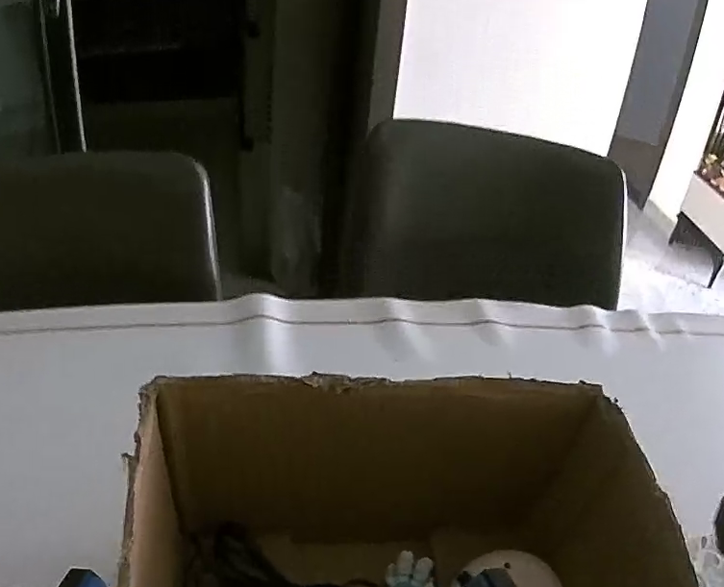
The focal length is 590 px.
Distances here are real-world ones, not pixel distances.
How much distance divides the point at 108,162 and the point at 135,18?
2627 millimetres

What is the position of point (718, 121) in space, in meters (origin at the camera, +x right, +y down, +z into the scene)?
(1.643, -0.879, 2.307)

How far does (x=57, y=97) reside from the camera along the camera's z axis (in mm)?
1223

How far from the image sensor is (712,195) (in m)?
2.297

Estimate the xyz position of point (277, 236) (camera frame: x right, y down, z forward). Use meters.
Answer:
(-0.243, -0.169, 1.723)

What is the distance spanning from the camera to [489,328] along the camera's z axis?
57.7 centimetres

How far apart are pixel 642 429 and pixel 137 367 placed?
45.4cm

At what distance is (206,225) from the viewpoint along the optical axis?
0.569 metres

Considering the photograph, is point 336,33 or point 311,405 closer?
point 311,405

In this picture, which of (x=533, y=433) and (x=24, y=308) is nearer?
(x=533, y=433)

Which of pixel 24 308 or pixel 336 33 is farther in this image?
pixel 336 33

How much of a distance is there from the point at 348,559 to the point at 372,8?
1.198 m

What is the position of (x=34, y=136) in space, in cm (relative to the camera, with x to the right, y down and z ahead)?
(-78.5, -43.1, 128.1)

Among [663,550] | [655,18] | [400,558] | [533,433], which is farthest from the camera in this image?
[655,18]

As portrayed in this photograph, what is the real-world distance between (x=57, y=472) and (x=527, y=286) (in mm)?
617

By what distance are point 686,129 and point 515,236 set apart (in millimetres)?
2358

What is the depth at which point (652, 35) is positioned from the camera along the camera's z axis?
3.062 m

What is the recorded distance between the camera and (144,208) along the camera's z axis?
55.3cm

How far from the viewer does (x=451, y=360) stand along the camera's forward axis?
529mm

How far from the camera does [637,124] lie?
3.283 metres

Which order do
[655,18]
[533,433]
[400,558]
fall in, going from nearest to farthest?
1. [533,433]
2. [400,558]
3. [655,18]

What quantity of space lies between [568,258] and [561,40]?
2.580 feet

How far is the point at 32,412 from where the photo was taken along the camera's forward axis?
1.360ft
